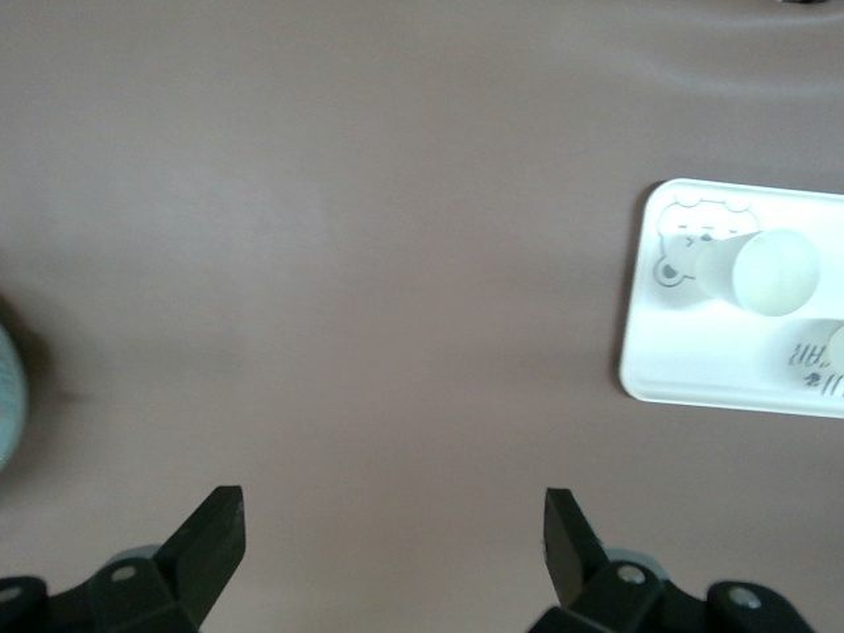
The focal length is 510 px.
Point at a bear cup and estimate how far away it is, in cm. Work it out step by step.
Pixel: (757, 267)
Edges: (756, 232), (756, 314)
Size in the image = 314 - 232 = 82 px
Physical size ~ 6.8 cm
Depth = focal length * physical size / size in the image = 510 * 6.8 / 82 = 42.3 cm
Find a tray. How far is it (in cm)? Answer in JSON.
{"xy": [640, 330], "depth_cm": 51.2}
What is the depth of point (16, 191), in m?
0.49
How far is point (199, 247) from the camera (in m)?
0.50
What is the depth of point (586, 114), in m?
0.48
